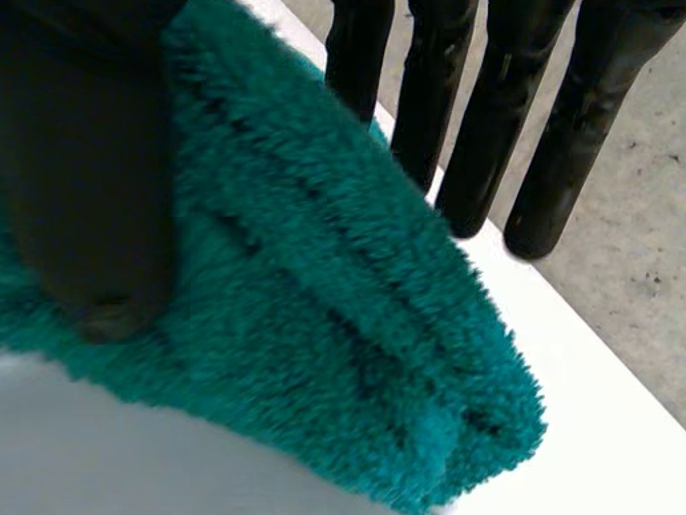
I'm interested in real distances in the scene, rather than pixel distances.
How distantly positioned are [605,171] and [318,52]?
36.4 cm

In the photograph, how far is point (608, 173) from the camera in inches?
20.53

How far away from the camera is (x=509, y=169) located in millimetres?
579

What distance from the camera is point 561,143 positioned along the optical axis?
118 millimetres

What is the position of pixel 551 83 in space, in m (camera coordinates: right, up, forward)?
(0.221, 0.184, 0.554)

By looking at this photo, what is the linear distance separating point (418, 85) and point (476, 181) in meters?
0.029

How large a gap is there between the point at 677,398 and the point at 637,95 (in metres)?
0.295

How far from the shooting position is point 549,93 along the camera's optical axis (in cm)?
55.4

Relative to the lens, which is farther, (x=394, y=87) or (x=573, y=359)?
(x=394, y=87)

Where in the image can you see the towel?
[306, 294]

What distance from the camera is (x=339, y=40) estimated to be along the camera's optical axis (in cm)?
13.3

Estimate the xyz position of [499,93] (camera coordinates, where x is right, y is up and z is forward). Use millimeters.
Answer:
(37, 39, 126)

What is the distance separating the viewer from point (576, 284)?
21.06 inches

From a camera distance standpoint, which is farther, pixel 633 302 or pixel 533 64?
pixel 633 302

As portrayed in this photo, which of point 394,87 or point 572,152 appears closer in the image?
point 572,152

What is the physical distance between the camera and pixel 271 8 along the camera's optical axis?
0.671 m

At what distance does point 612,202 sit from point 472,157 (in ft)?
1.481

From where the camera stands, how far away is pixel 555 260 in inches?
21.58
